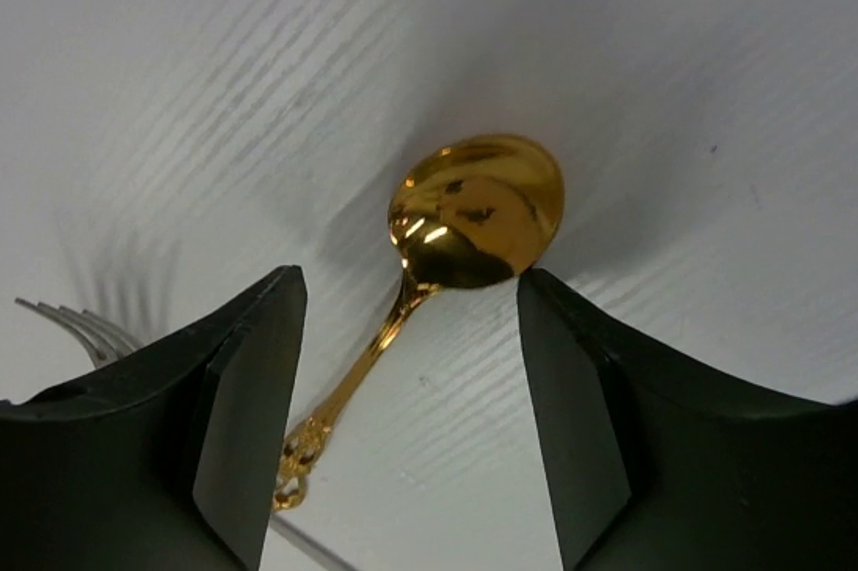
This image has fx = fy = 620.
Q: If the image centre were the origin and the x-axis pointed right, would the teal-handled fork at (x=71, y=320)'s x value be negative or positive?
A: Negative.
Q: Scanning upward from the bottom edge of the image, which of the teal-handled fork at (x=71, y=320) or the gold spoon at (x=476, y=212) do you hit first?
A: The teal-handled fork.
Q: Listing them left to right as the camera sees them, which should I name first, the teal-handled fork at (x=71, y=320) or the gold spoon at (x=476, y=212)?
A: The teal-handled fork.
